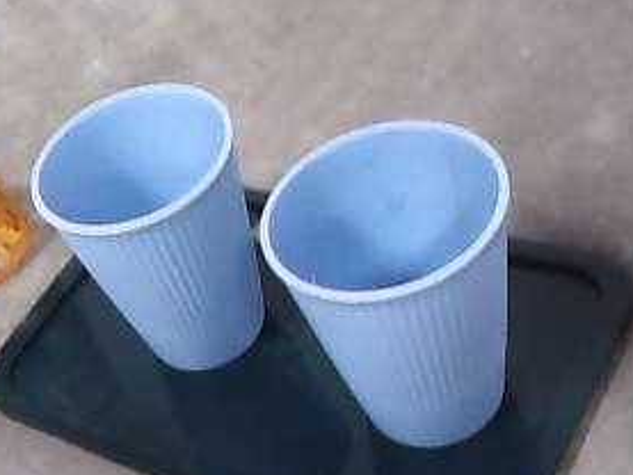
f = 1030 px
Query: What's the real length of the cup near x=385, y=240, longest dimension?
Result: 11.7 cm
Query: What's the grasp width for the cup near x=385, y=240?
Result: 7.4 cm
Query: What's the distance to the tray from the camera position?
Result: 43.4 cm
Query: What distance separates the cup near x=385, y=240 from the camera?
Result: 39.9 cm
